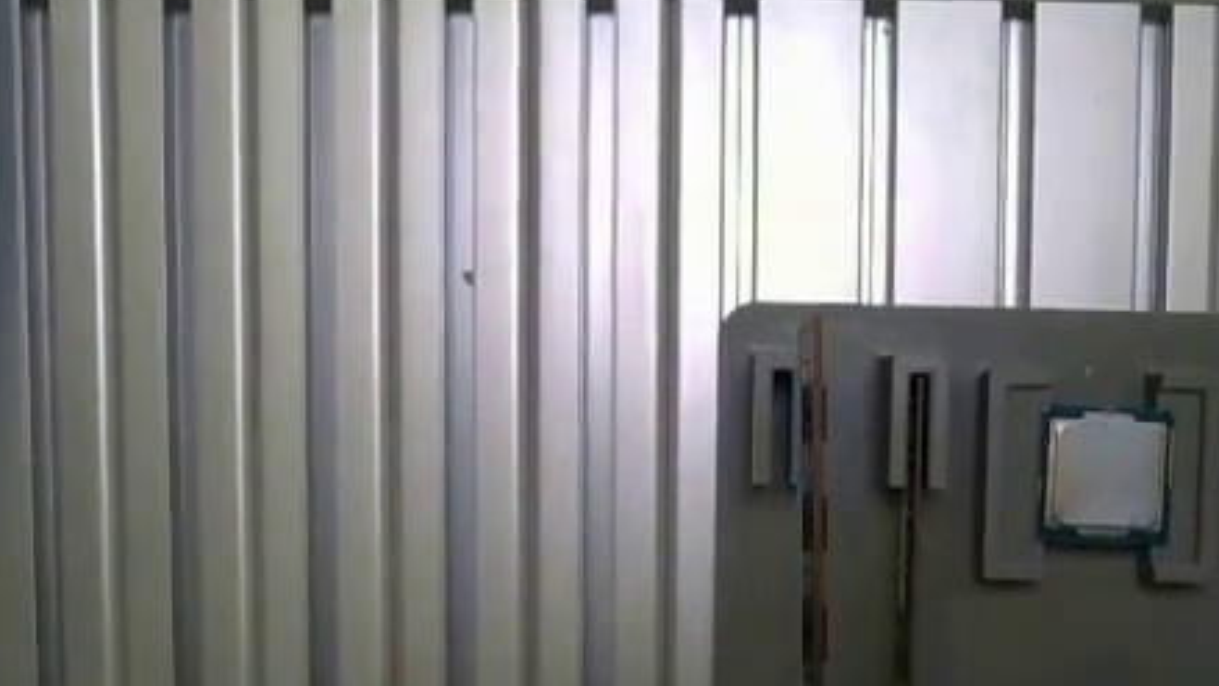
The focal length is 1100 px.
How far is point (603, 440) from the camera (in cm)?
31.5
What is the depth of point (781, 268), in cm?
31.2
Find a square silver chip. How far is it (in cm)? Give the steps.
Position in the image: (1103, 454)
Opposite edges: (1103, 541), (1107, 413)
Apparent size = √((1107 − 1103)² + (541 − 413)²) = 128 px
Actual size ≈ 3.5 cm
Depth = focal length × actual size ÷ apparent size = 1100 × 3.5 ÷ 128 = 30.1 cm
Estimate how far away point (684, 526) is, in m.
0.315
